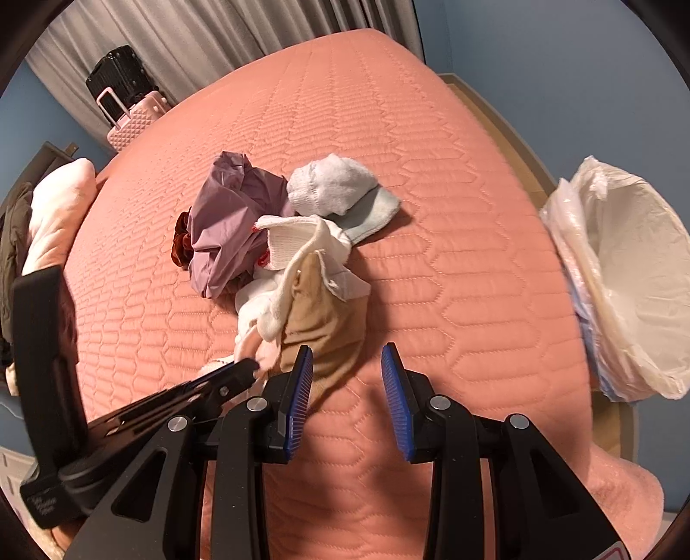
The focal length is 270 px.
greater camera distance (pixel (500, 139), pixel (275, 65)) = pixel (500, 139)
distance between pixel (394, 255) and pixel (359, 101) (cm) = 28.5
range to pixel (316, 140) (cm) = 29.9
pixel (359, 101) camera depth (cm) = 32.6
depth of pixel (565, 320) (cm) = 15.1
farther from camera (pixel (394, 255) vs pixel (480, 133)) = pixel (480, 133)
